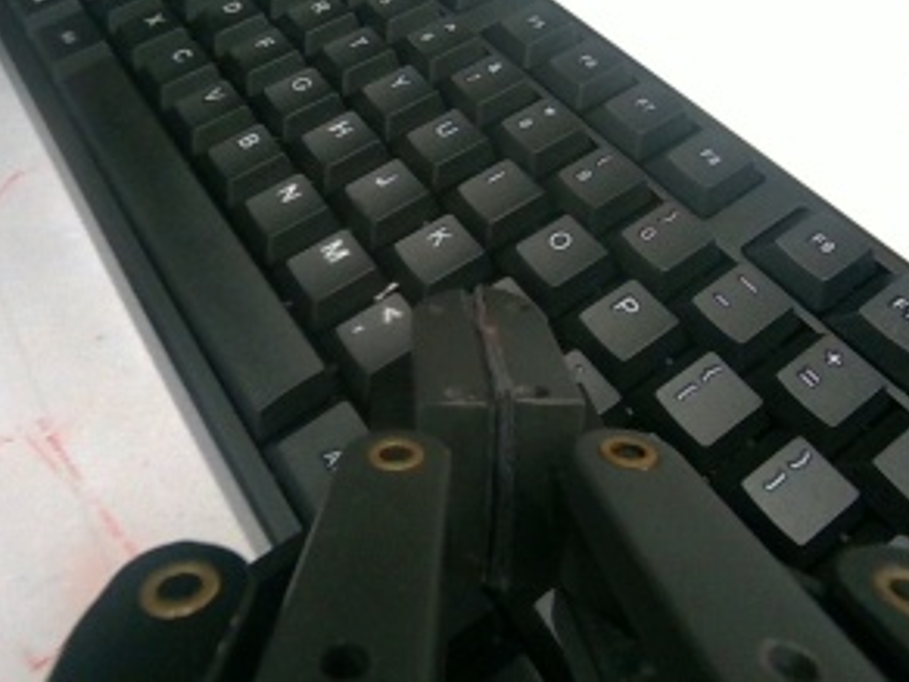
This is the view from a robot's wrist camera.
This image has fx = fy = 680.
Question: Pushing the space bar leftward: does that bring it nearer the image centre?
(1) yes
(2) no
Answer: 2

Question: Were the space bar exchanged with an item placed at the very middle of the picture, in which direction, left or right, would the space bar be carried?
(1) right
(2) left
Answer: 1

